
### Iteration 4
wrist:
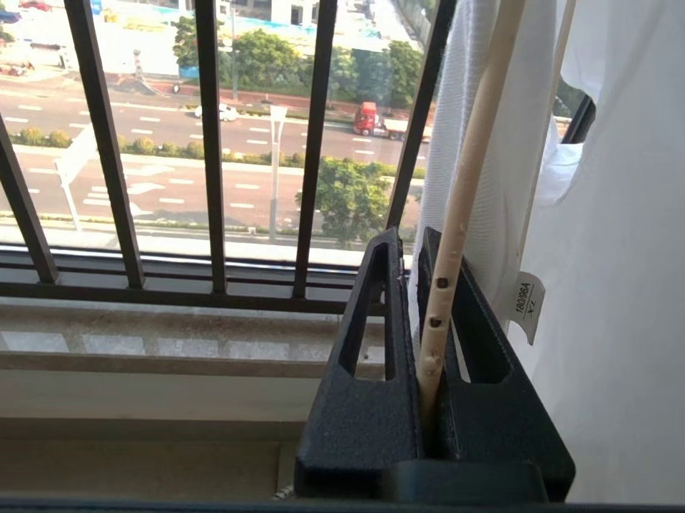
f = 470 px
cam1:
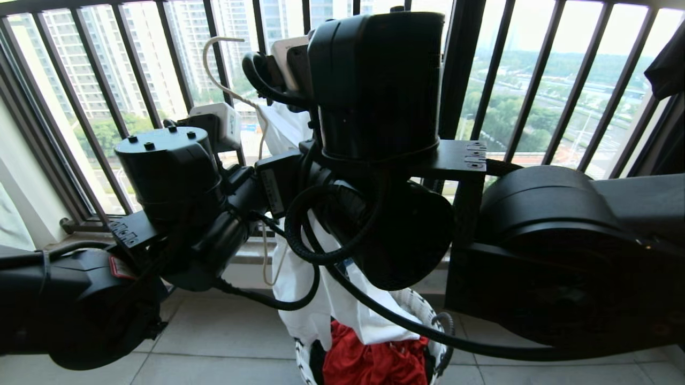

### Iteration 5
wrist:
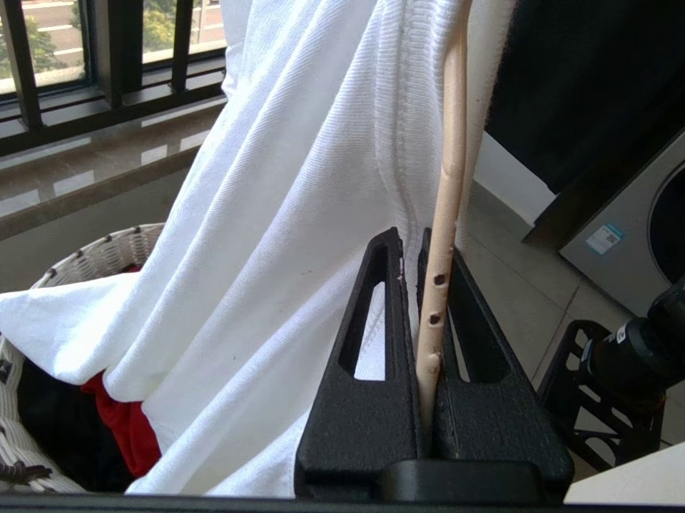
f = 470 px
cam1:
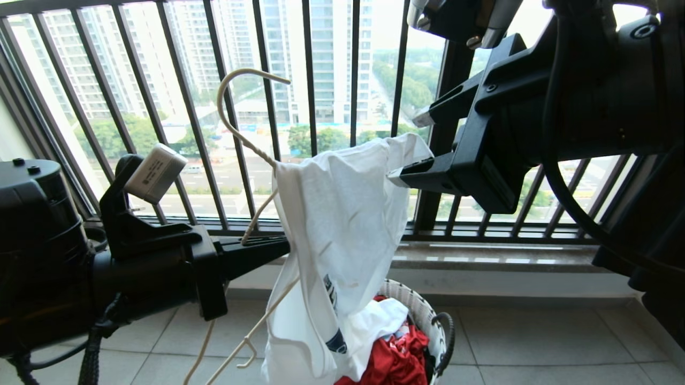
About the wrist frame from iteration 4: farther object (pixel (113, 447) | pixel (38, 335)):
Pixel (113, 447).
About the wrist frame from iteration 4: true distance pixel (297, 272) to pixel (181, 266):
21 cm.
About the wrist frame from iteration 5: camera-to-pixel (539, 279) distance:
153 cm.
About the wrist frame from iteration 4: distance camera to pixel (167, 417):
89 cm.
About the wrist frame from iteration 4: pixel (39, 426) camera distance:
89 cm.
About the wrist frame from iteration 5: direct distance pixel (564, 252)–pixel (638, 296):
28 cm.
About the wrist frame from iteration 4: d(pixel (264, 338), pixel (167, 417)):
27 cm.
